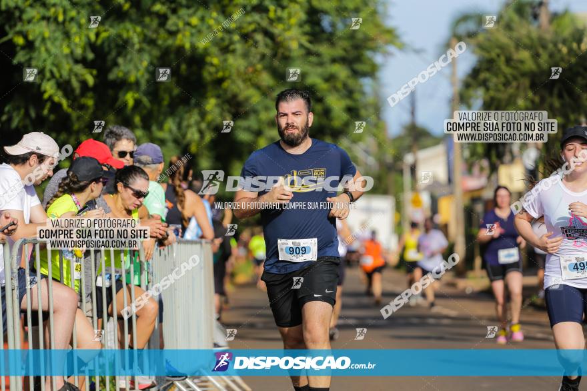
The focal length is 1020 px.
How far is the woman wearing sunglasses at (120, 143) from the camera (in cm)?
882.0
